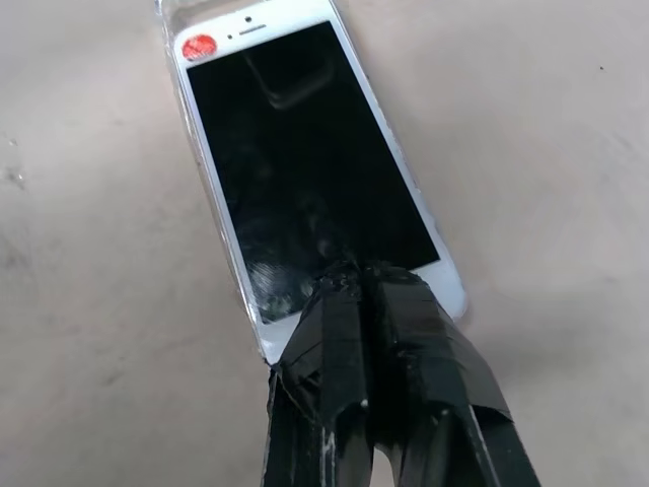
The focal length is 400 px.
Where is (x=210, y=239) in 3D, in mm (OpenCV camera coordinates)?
(-33, -1, 123)

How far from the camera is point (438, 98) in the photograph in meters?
0.132

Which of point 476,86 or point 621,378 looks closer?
point 621,378

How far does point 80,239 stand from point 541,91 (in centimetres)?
15.7

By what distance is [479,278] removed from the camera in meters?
0.116

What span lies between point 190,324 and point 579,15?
16.5cm

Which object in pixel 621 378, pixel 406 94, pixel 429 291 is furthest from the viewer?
pixel 406 94

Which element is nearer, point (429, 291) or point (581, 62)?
point (429, 291)

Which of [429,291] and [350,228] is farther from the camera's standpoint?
[350,228]

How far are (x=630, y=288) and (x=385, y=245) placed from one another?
0.071 m

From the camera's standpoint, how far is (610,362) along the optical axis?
108mm

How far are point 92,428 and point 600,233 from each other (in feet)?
0.517

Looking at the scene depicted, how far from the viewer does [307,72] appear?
5.17 inches

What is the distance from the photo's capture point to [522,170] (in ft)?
0.409

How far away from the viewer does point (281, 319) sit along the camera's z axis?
11.2cm

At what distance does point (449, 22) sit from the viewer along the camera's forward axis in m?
0.139

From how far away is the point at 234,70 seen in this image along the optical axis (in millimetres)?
132

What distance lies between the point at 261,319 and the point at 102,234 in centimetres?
5.8

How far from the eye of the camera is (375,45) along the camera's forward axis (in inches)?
5.43

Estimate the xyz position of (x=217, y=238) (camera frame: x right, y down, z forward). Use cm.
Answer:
(-3.1, -0.1, 12.3)

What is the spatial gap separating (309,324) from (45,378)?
0.307 feet

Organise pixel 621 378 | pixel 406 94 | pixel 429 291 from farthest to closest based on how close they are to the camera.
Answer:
pixel 406 94 > pixel 621 378 > pixel 429 291

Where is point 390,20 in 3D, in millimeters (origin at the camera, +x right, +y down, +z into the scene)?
(25, -78, 140)
